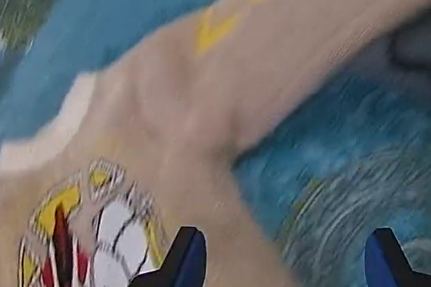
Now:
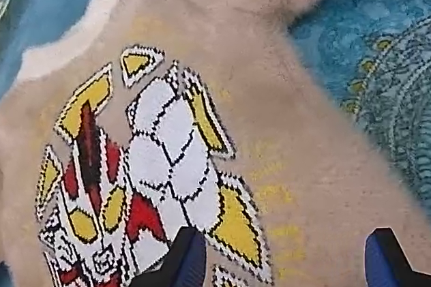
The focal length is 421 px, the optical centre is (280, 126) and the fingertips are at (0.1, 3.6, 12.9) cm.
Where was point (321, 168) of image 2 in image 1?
out of view
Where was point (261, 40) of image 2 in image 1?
[208, 174]
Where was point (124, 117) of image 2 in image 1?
[90, 227]
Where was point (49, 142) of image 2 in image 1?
[25, 236]
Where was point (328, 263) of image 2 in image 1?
out of view
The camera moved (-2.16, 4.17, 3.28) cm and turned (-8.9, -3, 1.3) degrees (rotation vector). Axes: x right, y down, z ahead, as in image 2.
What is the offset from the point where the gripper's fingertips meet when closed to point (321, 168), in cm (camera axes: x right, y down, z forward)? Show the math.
In image 1: out of view, so can't triangulate
Estimated depth ≈ 19.9 cm
Right of the camera = (x - centre x) × depth / focal length = (321 - 280) × 19.9 / 421 = 1.9 cm
Down from the camera = (y - centre y) × depth / focal length = (168 - 126) × 19.9 / 421 = 2.0 cm
Offset = (right, down, depth) - fingertips = (1.9, 2.0, 19.9) - (0.1, 3.6, 12.9) = (1.8, -1.6, 7.0) cm
If I closed now, would that point be between the fingertips? no
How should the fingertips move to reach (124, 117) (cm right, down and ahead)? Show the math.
In image 1: (90, 227)
Lens distortion: too large to triangulate
Estimated depth ≈ 28.1 cm
Right of the camera ≈ -11.0 cm
Down from the camera ≈ -0.6 cm
Offset = (right, down, depth) - fingertips = (-11.0, -0.6, 28.1) - (0.1, 3.6, 12.9) = (-11.1, -4.2, 15.2) cm
If I closed now, would that point be between the fingertips? no
